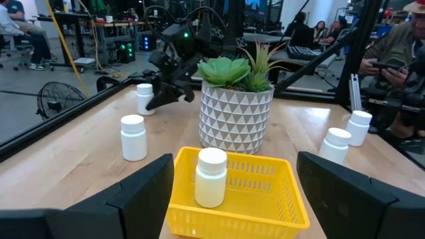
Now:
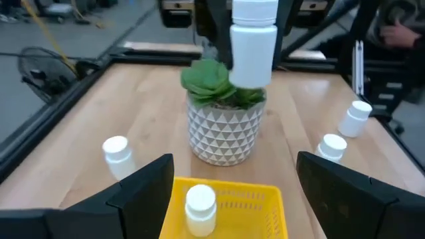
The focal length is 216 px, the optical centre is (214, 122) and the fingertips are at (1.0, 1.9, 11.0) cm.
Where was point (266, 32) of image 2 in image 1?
out of view
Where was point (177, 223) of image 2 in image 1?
[186, 191]
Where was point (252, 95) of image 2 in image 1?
[261, 82]
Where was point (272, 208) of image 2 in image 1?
[282, 178]
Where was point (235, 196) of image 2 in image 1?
[244, 170]
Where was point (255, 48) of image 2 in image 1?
out of view
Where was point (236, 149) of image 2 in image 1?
[245, 136]
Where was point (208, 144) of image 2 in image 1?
[219, 129]
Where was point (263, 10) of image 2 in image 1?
out of view
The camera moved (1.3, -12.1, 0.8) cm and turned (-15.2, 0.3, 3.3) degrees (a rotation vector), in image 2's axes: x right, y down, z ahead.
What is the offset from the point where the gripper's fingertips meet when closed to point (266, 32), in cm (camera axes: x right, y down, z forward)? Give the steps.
In image 1: out of view, so can't triangulate
Depth by eye ≈ 16.4 cm
Right of the camera = (x − centre x) × depth / focal length = (266 − 214) × 16.4 / 216 = 3.9 cm
Down from the camera = (y − centre y) × depth / focal length = (32 − 122) × 16.4 / 216 = -6.8 cm
From the fingertips = (right, down, depth) − fingertips = (3.9, -6.8, 16.4) − (1.0, 1.9, 11.0) = (2.9, -8.7, 5.4) cm
Between the fingers? no
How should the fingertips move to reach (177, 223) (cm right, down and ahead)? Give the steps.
In image 1: (186, 191)
Lens distortion: small
Without the rotation = (186, 191) rotated by (15.2, -0.3, -3.3) degrees = (188, 133)
Shift in y = 133 − 223 = -90 px
Pixels from centre = 133 − 122 = 11 px
Depth = (focal length × move down − pixels from centre × move ahead) / shift = (216 × (-12.1) − 11 × 0.8) / (-90) = (-2613.6 − 8.8) / (-90) = -2622.4 / (-90) = 29.1 cm
Right of the camera = (x − centre x) × depth / focal length = (177 − 214) × 29.1 / 216 = -5.0 cm
Down from the camera = (y − centre y) × depth / focal length = (223 − 122) × 29.1 / 216 = 13.6 cm
From the fingertips = (right, down, depth) − fingertips = (-5.0, 13.6, 29.1) − (1.0, 1.9, 11.0) = (-6.0, 11.7, 18.1) cm
Between the fingers? no
